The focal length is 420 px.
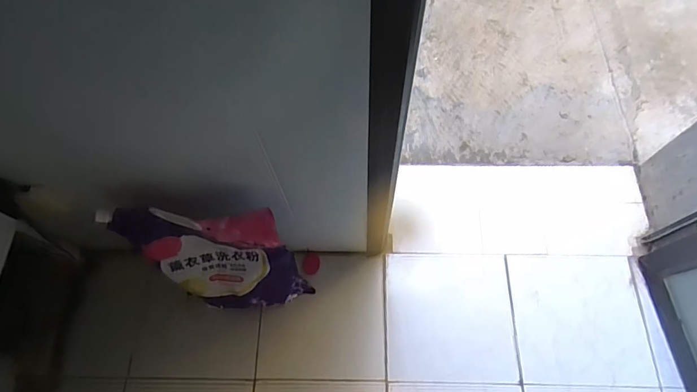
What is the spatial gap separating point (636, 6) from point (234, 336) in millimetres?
1727

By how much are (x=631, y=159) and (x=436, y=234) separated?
62.5cm

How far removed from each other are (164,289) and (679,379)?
4.213 ft

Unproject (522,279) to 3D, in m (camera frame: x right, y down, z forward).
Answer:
(0.463, 0.222, 1.108)

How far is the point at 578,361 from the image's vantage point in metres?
1.03

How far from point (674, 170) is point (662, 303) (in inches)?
13.32

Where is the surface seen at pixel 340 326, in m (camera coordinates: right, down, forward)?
(-0.021, 0.341, 1.084)

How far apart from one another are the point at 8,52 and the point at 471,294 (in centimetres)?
105.7

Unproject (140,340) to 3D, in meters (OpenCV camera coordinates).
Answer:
(-0.530, 0.369, 1.059)

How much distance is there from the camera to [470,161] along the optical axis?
126.6 cm

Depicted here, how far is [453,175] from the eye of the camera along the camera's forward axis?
1211 mm

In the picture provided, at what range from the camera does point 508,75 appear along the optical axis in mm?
1393

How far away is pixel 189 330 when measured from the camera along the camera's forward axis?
1059 millimetres

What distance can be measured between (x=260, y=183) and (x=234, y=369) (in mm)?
473

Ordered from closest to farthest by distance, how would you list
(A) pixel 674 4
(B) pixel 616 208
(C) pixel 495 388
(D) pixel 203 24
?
(D) pixel 203 24 → (C) pixel 495 388 → (B) pixel 616 208 → (A) pixel 674 4

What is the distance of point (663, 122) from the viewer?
49.96 inches

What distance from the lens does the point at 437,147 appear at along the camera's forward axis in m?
1.28

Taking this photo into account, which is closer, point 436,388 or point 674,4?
point 436,388

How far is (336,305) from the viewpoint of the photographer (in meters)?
1.10

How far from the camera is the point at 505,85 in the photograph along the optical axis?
137.7cm

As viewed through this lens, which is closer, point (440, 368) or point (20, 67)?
point (20, 67)

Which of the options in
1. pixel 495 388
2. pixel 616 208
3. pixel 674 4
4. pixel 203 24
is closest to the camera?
pixel 203 24

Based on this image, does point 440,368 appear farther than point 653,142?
No
